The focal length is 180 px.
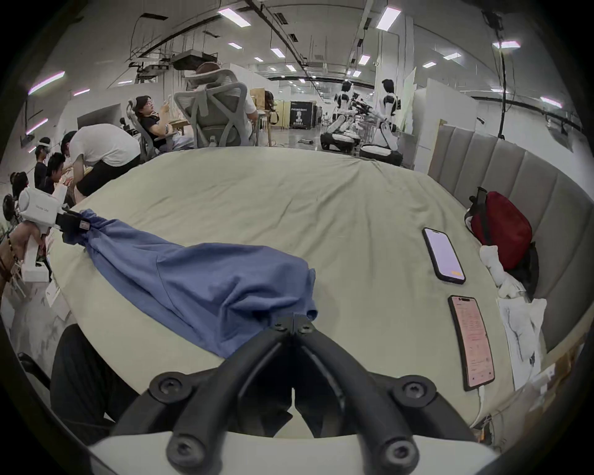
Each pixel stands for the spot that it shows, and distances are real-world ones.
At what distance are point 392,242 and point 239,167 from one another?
59.3 cm

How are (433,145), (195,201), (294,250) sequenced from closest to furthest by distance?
(294,250)
(195,201)
(433,145)

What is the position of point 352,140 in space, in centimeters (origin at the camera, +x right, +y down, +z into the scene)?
(111.7, -196.9, 309.6)

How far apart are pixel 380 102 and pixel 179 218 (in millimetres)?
3018

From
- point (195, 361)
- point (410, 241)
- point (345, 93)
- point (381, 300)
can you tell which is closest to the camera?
point (195, 361)

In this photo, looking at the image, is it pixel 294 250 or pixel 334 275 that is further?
pixel 294 250

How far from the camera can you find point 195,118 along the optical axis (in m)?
0.901

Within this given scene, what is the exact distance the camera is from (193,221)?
0.341 meters

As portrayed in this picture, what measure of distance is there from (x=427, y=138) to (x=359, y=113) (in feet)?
4.550

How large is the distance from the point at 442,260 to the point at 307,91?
24.551ft

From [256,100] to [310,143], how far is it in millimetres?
2519

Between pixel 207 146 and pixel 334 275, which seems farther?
pixel 207 146

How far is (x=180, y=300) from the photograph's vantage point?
6.81 inches

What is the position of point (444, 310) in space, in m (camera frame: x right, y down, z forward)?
(0.235, 0.116, 0.200)

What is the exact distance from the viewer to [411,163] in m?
2.405

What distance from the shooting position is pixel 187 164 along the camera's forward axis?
0.727 metres

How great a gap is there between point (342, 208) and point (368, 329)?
0.290m

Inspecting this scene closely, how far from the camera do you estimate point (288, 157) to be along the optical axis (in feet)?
2.601

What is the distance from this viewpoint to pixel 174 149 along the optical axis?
4.403ft

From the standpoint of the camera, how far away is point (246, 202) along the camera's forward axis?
0.411 metres

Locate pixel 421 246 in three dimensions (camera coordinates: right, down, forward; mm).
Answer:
(269, 18, 318)

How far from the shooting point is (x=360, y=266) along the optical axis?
0.273 metres

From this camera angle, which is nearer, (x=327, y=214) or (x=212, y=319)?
(x=212, y=319)
